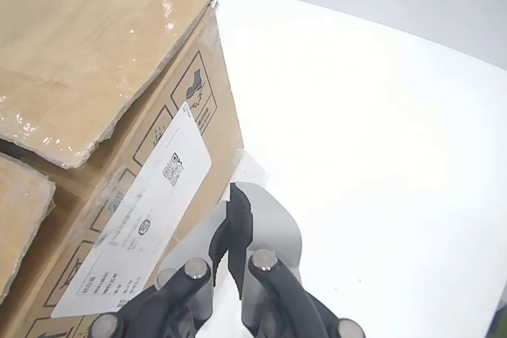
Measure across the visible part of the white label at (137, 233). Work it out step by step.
True span ~ 12.9 cm
Edges: (86, 315), (201, 135)
Span in the image = sqrt((201 - 86)**2 + (315 - 135)**2) = 214 px
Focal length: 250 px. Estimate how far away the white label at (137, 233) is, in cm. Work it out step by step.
Distance = focal length * true span / span in the image = 250 * 12.9 / 214 = 15.1 cm
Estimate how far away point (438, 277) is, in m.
0.211
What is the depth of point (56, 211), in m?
0.106
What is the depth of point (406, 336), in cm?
20.2
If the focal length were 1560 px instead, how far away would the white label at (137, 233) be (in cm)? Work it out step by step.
Distance = focal length * true span / span in the image = 1560 * 12.9 / 214 = 94.0 cm
